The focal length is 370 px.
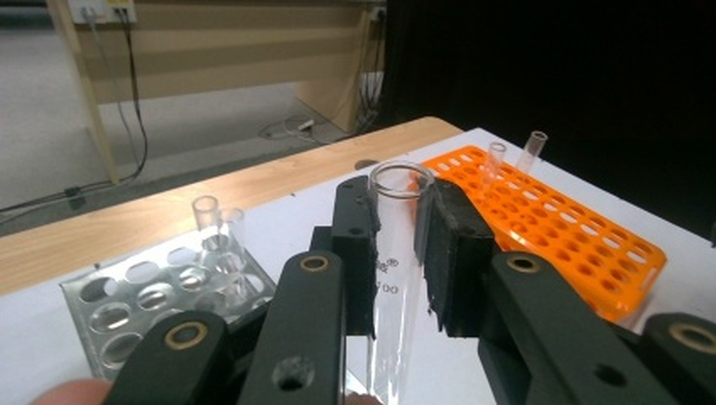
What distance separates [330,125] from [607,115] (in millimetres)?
1413

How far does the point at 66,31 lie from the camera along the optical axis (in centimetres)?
113.1

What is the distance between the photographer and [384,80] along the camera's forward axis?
5.037ft

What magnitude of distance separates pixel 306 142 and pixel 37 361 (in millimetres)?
1733

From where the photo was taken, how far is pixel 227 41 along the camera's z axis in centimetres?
142.7

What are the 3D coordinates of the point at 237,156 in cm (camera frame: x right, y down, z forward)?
(-57.4, -22.1, 174.3)

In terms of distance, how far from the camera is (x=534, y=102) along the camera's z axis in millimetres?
1161

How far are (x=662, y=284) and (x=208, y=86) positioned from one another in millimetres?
1542

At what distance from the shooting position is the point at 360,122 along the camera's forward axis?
201.8 cm

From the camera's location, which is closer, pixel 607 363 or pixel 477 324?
pixel 607 363

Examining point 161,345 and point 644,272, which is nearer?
point 161,345

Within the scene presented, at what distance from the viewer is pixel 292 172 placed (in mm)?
504

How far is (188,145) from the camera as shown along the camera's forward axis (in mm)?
1762

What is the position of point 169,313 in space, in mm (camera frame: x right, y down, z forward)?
(-105, 62, 204)

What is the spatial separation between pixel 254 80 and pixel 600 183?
1.36m

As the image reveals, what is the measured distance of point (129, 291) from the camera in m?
0.21

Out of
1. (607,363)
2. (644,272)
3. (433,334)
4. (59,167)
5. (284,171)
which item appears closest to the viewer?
(607,363)
